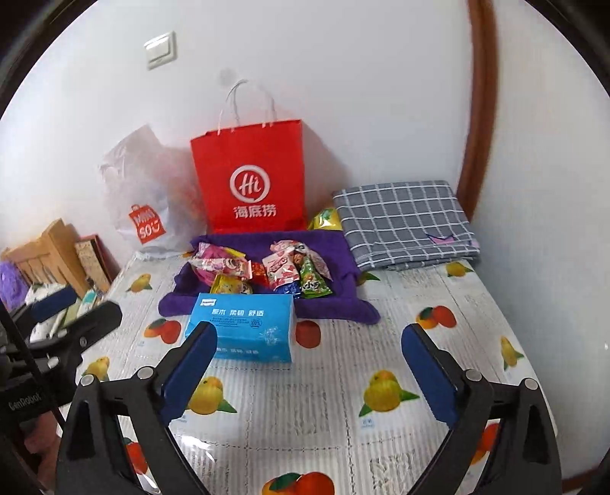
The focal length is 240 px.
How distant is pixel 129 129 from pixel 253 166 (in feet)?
1.32

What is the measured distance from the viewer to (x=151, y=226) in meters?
0.46

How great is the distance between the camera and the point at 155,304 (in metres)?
0.40

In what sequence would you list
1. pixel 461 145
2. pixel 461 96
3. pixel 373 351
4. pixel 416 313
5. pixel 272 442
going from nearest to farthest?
pixel 272 442, pixel 373 351, pixel 416 313, pixel 461 96, pixel 461 145

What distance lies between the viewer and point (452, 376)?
6.4 centimetres

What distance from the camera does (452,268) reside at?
0.46 meters

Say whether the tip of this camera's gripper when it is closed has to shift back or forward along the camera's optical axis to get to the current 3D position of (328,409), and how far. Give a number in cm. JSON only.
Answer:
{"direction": "forward", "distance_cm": 12.5}

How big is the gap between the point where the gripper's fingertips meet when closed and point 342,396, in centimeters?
20.6

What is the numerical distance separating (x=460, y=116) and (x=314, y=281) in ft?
1.90

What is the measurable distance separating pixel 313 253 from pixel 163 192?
0.34m

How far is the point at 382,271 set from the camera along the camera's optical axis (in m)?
0.46

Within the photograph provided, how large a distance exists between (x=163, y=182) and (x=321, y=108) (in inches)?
15.18

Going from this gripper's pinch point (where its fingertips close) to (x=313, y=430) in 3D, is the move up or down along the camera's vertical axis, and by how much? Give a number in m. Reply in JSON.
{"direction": "down", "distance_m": 0.172}

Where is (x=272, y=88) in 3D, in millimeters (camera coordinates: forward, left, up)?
(414, 82, 377)

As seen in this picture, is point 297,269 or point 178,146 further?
point 178,146

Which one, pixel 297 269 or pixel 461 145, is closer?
pixel 297 269

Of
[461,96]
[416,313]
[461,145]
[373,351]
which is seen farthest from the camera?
[461,145]

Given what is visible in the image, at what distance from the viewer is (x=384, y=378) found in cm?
28.5

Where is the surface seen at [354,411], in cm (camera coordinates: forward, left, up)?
(25.1, -5.7, -19.3)

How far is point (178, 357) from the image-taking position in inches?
2.94

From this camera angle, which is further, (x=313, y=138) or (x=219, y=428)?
(x=313, y=138)

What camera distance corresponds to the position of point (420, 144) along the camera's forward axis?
50.8cm

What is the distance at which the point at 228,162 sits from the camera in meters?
0.42

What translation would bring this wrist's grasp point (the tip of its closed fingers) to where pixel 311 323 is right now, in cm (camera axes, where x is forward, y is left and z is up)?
(24.1, -0.1, -6.7)

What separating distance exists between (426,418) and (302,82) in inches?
25.48

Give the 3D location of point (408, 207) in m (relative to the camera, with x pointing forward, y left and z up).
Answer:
(0.539, -0.245, 0.129)

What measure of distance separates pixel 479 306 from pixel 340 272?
11.42 inches
